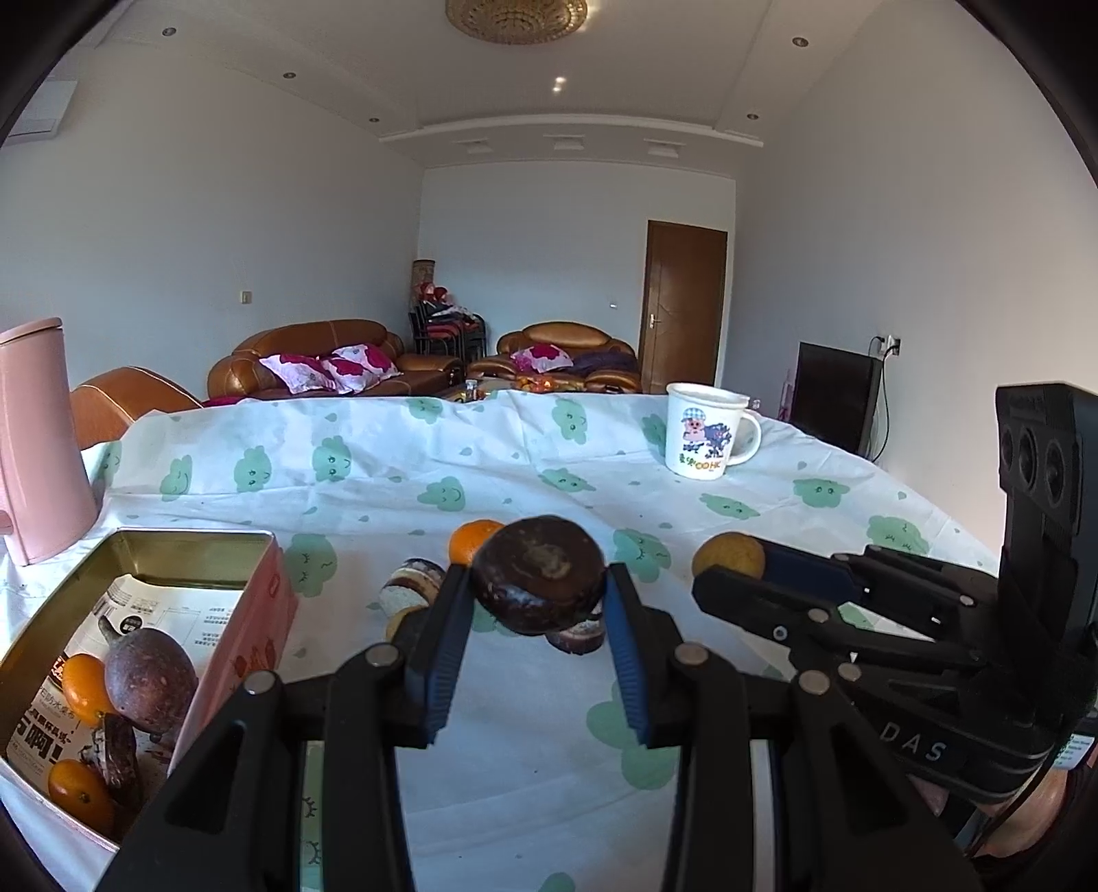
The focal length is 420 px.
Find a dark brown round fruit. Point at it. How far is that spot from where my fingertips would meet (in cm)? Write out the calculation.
Where the fingertips would meet: pixel (536, 578), depth ~ 13.1 cm
Dark brown round fruit: pixel (539, 571), depth ~ 11.0 cm
Forward = object depth - fingertip depth = 11.0 - 13.1 = -2.1 cm
Right of the fingertips ~ 0.1 cm
Down from the fingertips ~ -0.8 cm
Total distance = sqrt(forward**2 + right**2 + down**2) = sqrt((-2.1)**2 + 0.1**2 + (-0.8)**2) = 2.2 cm
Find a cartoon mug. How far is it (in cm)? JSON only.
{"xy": [703, 416], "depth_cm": 42.8}
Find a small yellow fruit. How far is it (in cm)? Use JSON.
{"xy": [741, 552], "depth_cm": 14.1}
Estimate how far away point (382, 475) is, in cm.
40.8
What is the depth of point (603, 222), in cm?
390.8
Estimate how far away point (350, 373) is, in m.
2.57
